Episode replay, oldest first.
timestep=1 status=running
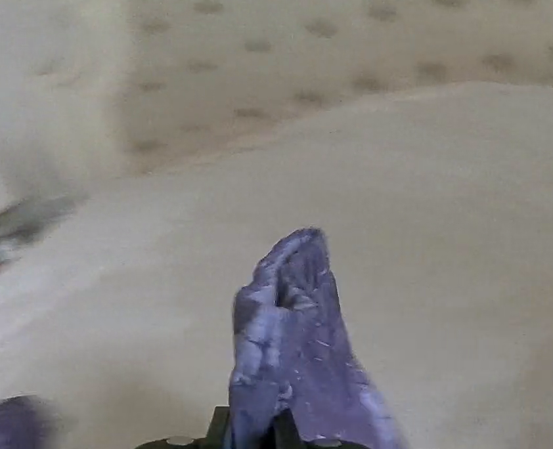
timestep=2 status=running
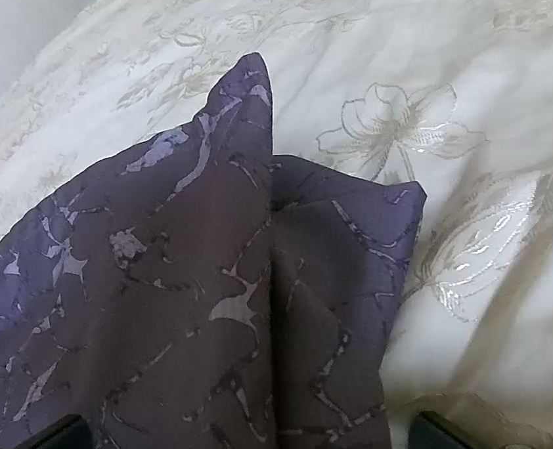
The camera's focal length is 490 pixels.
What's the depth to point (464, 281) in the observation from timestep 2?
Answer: Estimated at 0.142m.
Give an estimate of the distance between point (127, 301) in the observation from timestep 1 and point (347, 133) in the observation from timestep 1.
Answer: roughly 0.515m
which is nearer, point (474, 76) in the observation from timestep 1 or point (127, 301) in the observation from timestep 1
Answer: Should be point (127, 301) in the observation from timestep 1.
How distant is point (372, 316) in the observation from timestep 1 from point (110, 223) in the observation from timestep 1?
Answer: Roughly 0.742m in a straight line.
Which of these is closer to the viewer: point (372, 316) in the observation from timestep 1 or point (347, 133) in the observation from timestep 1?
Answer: Point (372, 316) in the observation from timestep 1 is in front.
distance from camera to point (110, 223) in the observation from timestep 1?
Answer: The camera is 1.066m from point (110, 223) in the observation from timestep 1.
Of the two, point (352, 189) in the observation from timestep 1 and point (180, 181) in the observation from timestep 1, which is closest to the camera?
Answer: Point (352, 189) in the observation from timestep 1, I think.
